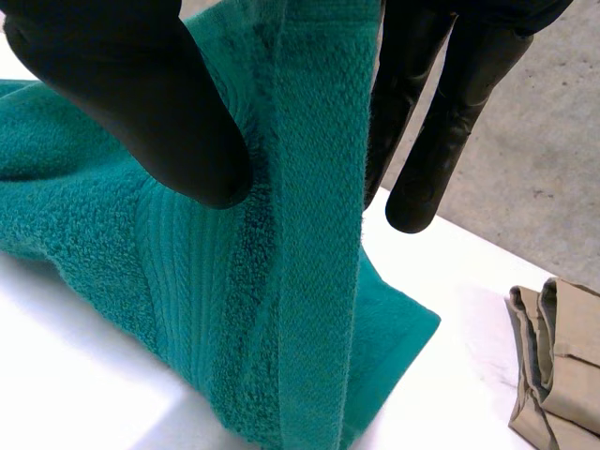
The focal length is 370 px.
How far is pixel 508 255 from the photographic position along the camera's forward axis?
60.9 cm

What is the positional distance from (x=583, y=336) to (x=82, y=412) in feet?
1.10

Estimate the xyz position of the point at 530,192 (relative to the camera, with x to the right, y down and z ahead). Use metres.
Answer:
(0.377, -0.047, 0.592)

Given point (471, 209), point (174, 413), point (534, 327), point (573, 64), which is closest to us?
point (174, 413)

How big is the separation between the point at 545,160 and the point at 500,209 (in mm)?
99

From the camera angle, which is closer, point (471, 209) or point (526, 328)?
point (526, 328)

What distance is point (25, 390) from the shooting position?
0.17m

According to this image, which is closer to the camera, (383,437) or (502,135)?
(383,437)

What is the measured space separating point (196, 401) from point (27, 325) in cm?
10.0

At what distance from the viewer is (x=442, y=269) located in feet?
1.48

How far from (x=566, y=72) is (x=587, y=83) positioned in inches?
1.25

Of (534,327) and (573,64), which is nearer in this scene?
(534,327)

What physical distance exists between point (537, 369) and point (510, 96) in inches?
17.37

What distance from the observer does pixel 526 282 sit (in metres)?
0.51

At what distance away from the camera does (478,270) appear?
0.49m

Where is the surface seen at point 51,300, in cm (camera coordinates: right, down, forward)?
(-14.5, 4.6, 21.6)

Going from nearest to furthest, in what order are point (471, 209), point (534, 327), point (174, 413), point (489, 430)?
point (174, 413), point (489, 430), point (534, 327), point (471, 209)

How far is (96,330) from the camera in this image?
0.685ft

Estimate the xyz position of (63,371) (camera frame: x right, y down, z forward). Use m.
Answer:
(-0.117, 0.075, 0.183)

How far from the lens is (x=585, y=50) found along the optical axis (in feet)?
1.70

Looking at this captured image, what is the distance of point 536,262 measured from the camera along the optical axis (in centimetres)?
61.2

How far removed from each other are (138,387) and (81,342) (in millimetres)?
42

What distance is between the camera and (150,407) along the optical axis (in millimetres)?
182
